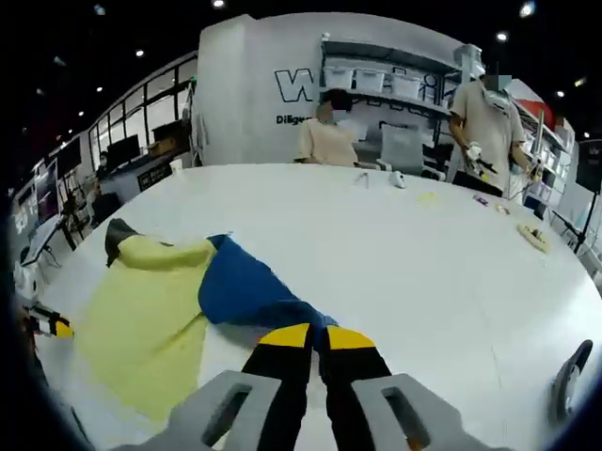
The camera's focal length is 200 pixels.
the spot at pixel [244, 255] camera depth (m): 0.298
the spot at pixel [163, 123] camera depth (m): 2.639
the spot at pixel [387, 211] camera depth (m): 0.511
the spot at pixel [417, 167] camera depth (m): 1.599
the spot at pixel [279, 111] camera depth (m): 2.167
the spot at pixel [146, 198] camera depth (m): 0.625
